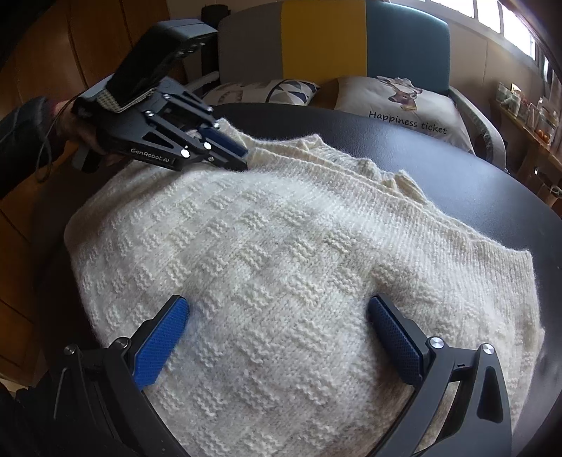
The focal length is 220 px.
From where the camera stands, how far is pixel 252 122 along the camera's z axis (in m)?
0.32

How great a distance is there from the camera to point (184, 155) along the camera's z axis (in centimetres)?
15.4

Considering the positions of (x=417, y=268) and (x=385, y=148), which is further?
(x=385, y=148)

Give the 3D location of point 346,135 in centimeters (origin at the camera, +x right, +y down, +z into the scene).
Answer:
(9.4, -13.3, 26.2)

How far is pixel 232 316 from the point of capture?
0.351 feet

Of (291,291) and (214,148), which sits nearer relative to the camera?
(291,291)

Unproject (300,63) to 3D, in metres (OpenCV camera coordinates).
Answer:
(0.106, -0.753, 0.737)

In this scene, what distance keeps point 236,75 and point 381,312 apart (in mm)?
1186

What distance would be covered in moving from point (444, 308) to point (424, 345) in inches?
1.94

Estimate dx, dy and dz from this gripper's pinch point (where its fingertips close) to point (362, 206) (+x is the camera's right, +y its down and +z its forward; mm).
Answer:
(62, -56, 20)

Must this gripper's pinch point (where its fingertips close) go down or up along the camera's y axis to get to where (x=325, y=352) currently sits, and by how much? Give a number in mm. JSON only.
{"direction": "down", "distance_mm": 22}

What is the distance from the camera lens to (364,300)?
4.35 inches

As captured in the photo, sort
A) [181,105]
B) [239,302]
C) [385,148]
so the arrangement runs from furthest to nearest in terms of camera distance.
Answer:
[385,148] → [181,105] → [239,302]

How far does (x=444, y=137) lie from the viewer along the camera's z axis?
49.7 cm

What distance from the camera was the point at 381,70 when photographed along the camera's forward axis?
621mm

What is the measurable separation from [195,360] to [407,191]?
0.20 metres

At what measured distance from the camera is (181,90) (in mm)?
178

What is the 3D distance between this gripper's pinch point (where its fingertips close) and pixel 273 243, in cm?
3.1

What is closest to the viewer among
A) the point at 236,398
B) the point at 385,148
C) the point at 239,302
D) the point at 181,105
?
the point at 236,398

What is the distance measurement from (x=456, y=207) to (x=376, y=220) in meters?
0.12

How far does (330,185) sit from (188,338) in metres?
0.15

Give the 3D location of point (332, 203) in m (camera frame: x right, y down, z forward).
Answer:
(0.039, -0.022, 0.151)

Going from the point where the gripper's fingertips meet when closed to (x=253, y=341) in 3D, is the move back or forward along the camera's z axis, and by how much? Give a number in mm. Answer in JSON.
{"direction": "back", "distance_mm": 30}

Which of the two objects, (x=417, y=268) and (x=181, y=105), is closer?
(x=417, y=268)

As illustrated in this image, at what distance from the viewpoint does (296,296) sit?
11.3 cm

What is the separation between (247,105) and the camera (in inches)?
15.07

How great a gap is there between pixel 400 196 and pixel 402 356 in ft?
0.42
